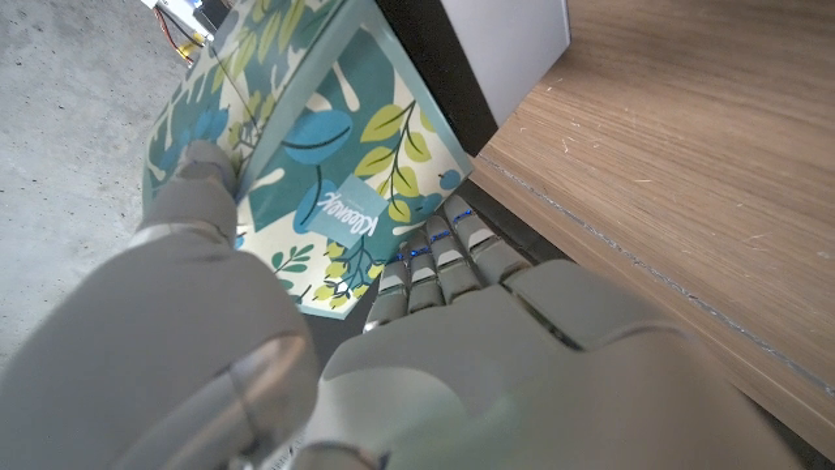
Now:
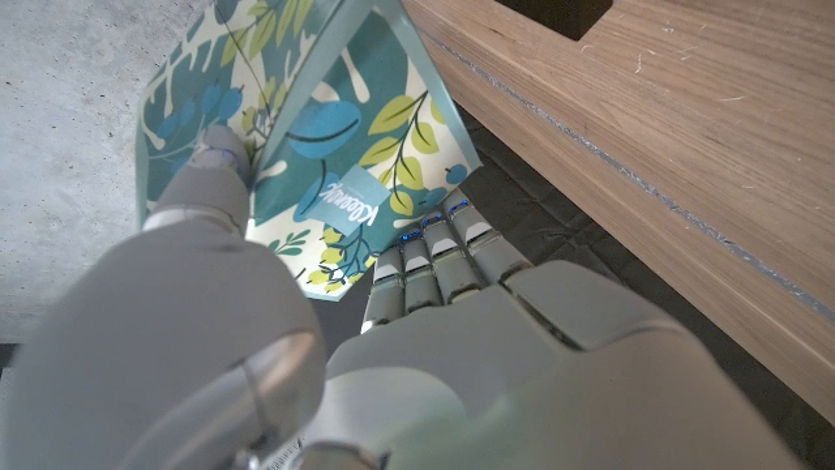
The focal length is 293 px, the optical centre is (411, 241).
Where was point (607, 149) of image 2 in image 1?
[567, 208]
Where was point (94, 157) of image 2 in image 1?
[107, 236]
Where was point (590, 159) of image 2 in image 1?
[558, 215]
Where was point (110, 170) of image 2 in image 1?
[121, 246]
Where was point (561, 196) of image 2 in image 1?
[546, 243]
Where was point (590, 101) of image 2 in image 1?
[540, 169]
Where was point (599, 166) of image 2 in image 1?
[567, 221]
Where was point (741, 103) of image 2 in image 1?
[651, 185]
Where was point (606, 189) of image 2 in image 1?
[579, 241]
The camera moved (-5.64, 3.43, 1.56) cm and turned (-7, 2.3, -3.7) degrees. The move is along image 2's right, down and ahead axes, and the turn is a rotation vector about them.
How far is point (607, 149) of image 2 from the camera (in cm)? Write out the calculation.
Match in image 1: (567, 208)
Lens distortion: small
With the camera's turn undone = (567, 208) rotated by (7, -2.3, 3.7) degrees = (558, 182)
Disparity in x = 558 - 607 = -49 px
Pixels from centre = 558 - 411 = 147 px
Depth = (focal length * move right - pixels from centre * move ahead) / disparity = (293 * (-5.64) - 147 * 1.56) / (-49) = (-1652.52 - 229.32) / (-49) = -1881.84 / (-49) = 38.4 cm
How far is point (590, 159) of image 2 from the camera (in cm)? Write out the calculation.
Match in image 1: (558, 215)
Lens distortion: small
With the camera's turn undone = (558, 215) rotated by (7, -2.3, 3.7) degrees = (548, 188)
Disparity in x = 548 - 590 = -42 px
Pixels from centre = 548 - 411 = 137 px
Depth = (focal length * move right - pixels from centre * move ahead) / disparity = (293 * (-5.64) - 137 * 1.56) / (-42) = (-1652.52 - 213.72) / (-42) = -1866.24 / (-42) = 44.4 cm
